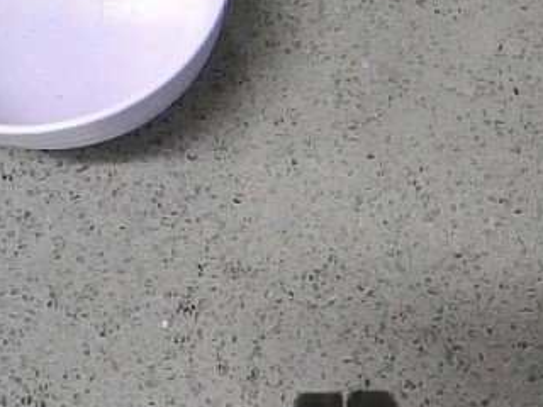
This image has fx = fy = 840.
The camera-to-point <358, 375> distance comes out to 0.303 metres.
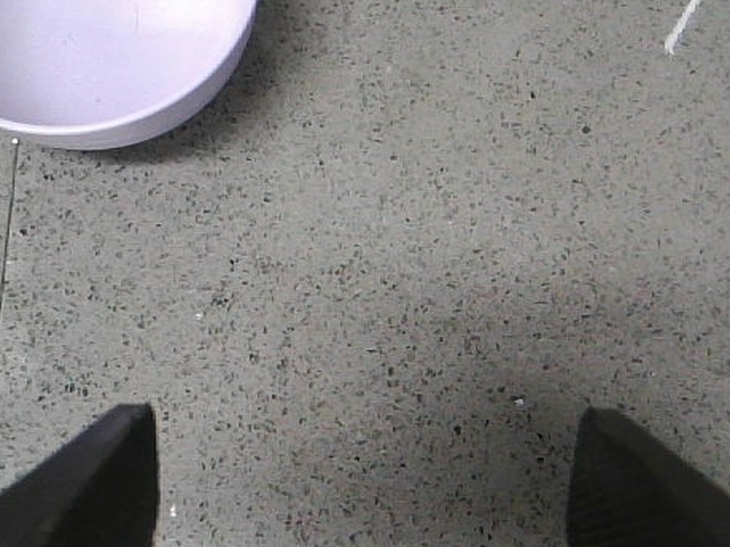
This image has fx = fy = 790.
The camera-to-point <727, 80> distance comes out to 0.344 metres.
